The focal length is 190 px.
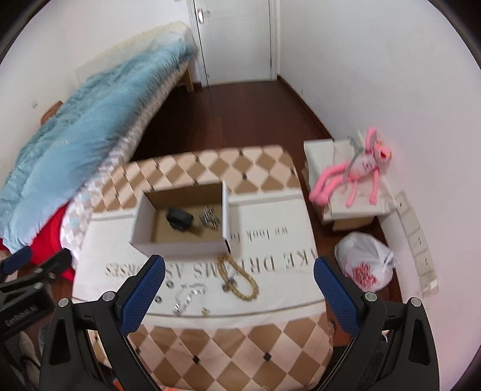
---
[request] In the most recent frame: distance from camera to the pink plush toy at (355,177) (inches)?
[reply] 27.6 in
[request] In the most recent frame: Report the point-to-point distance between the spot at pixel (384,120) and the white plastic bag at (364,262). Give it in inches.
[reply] 23.4 in
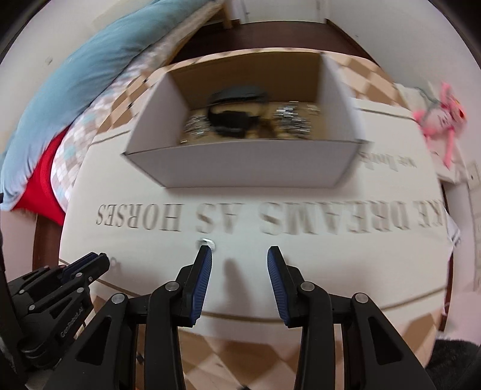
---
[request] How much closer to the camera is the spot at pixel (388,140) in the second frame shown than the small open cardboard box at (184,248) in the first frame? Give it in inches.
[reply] 5.8 in
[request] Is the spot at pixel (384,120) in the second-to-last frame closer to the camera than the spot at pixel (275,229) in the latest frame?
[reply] nope
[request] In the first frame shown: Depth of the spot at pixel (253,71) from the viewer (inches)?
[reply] 71.3 in
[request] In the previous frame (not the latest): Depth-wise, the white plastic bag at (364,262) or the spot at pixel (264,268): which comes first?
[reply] the spot at pixel (264,268)
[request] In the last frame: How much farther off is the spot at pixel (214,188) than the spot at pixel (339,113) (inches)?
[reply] 2.0 in
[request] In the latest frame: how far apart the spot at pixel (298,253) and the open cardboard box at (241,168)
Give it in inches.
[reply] 3.2 in
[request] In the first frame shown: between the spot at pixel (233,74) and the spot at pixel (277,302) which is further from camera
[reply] the spot at pixel (233,74)
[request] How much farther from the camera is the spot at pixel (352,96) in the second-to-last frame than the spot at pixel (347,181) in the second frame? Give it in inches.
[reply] 22.4 in
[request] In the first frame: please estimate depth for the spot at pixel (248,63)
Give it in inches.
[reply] 67.6 in
